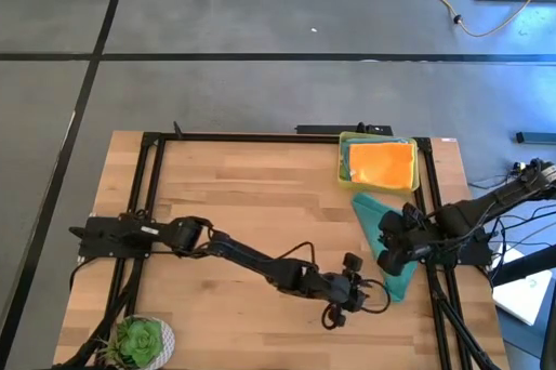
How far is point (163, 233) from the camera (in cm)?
80.0
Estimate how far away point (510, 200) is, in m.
0.690
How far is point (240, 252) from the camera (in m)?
0.749
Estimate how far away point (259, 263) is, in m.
0.763
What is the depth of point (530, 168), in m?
0.737
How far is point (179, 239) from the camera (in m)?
0.746
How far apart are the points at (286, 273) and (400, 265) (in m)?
0.280
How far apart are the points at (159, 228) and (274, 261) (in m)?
0.285
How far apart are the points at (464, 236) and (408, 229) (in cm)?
14.1
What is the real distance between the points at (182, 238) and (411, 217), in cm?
55.8
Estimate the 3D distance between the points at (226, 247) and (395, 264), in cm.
40.2
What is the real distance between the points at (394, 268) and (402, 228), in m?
0.097
